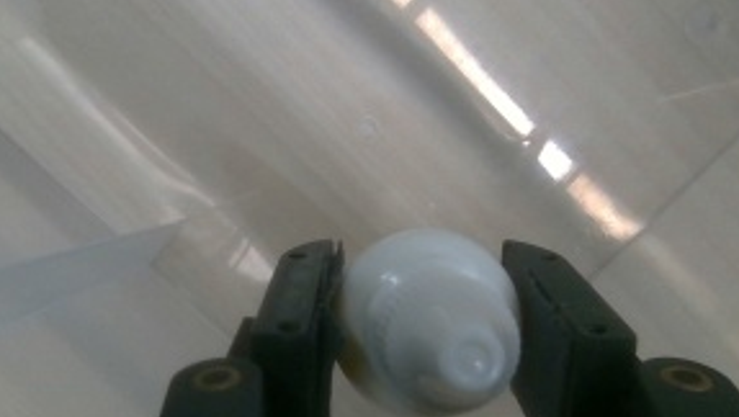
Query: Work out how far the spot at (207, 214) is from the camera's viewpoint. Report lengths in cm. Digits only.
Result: 15.7
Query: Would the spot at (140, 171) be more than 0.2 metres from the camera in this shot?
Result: no
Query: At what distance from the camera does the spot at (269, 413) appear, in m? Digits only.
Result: 0.072
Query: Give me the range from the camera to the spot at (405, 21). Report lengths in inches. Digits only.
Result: 6.0
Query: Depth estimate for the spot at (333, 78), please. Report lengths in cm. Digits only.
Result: 15.3
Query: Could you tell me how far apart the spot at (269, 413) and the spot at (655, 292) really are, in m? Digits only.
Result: 0.131
